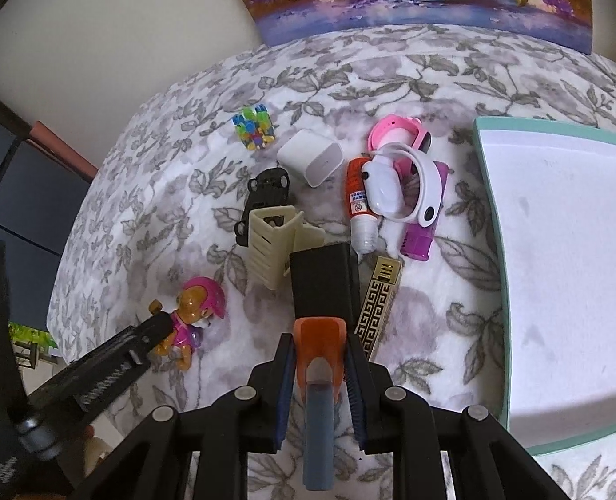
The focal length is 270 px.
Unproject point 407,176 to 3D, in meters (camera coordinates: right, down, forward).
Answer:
(0.076, -0.058, 0.197)

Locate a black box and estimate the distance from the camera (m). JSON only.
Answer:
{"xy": [322, 285], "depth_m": 0.166}

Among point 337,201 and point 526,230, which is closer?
point 526,230

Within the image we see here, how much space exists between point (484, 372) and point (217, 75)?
0.611 m

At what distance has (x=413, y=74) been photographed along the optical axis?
0.244 m

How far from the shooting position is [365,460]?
13.6 centimetres

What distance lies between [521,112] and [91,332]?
2.017 ft

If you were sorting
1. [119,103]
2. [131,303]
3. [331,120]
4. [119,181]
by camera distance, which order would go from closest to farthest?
[331,120] → [131,303] → [119,181] → [119,103]

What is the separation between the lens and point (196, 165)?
320 mm

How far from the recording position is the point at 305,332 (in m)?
0.111

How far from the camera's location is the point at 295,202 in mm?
236

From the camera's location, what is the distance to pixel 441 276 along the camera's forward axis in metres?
0.166

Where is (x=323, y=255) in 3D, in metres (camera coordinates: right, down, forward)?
(0.010, 0.003, 0.171)

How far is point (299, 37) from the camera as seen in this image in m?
0.386

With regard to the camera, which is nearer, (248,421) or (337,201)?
(248,421)

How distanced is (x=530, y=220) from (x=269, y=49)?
508 mm

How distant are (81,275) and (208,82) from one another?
1.483 feet

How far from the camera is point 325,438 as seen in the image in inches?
3.66
